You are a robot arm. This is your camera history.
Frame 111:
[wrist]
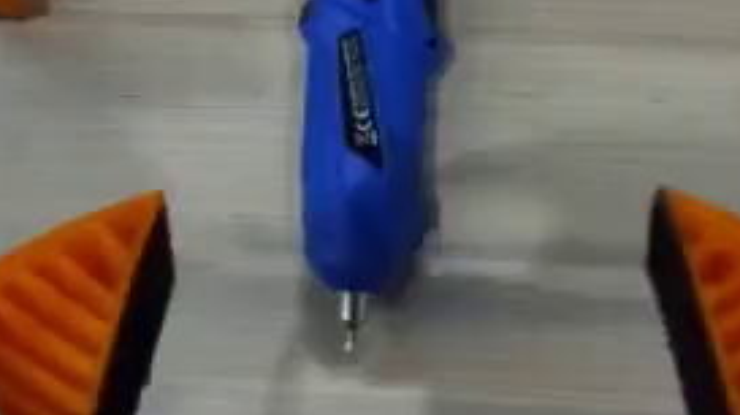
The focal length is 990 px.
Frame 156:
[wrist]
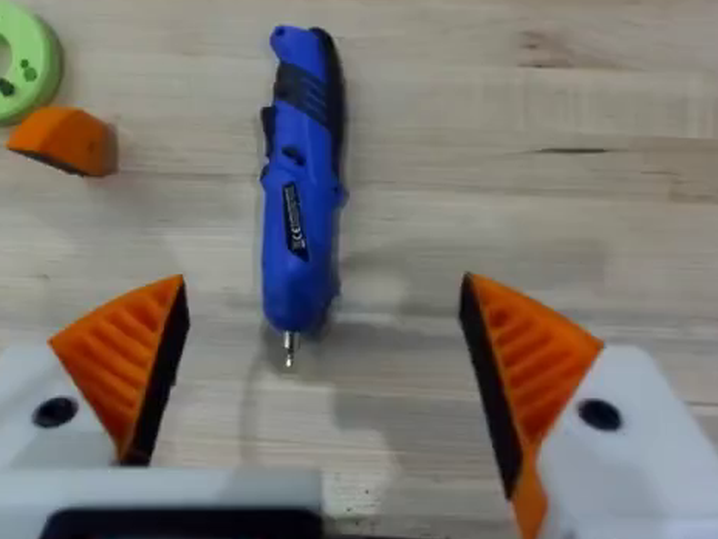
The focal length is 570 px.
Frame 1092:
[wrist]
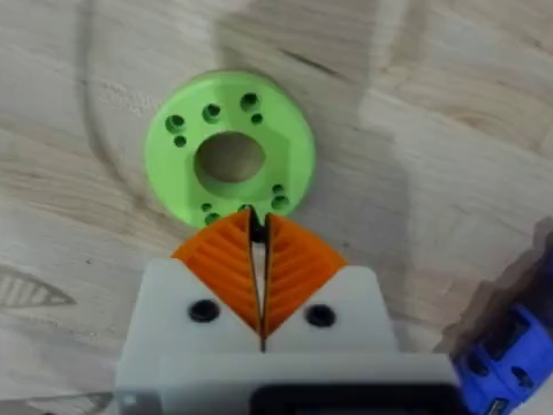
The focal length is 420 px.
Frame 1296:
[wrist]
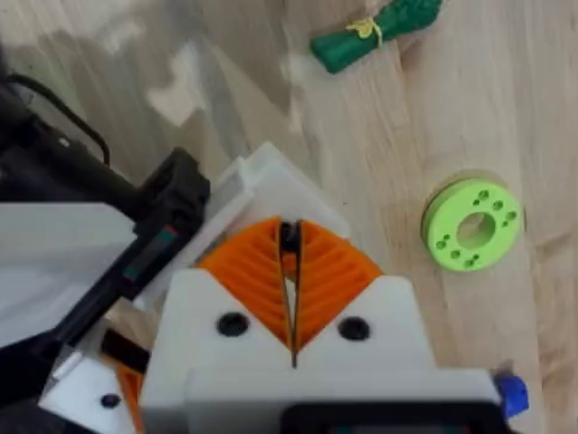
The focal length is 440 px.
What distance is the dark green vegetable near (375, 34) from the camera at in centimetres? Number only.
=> 32.4
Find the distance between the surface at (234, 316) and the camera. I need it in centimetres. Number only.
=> 13.9
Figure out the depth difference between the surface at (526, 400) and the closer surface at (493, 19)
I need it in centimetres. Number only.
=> 13.2
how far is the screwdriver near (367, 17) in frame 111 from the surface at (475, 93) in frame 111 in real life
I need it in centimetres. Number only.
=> 6.3
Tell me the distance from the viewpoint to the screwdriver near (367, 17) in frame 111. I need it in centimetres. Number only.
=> 36.1
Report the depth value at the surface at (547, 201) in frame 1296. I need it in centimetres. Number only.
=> 42.8
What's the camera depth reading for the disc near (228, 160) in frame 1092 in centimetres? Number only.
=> 23.3
